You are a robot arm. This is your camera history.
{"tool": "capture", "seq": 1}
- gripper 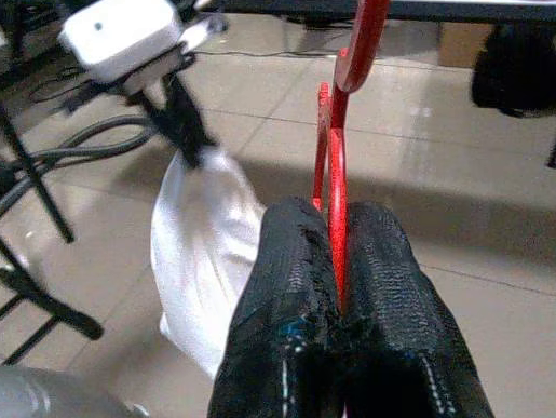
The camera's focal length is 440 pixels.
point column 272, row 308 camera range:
62 mm
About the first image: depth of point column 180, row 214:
361 mm
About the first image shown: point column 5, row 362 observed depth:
992 mm
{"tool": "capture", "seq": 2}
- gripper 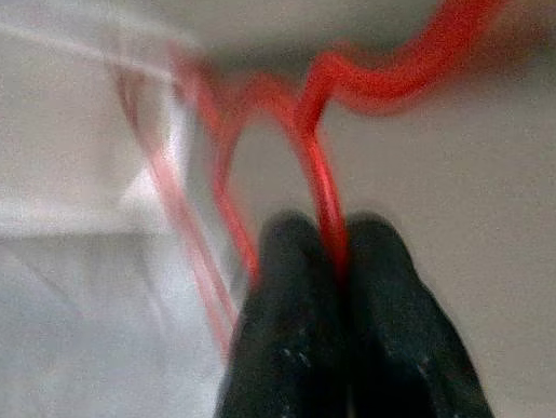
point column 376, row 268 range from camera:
73 mm
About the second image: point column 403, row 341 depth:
60 mm
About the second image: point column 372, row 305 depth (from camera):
65 mm
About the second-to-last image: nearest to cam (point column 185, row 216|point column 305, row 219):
point column 305, row 219
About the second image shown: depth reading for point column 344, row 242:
81 mm
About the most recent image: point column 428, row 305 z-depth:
68 mm
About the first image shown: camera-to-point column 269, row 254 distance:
72 mm
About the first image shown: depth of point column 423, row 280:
69 mm
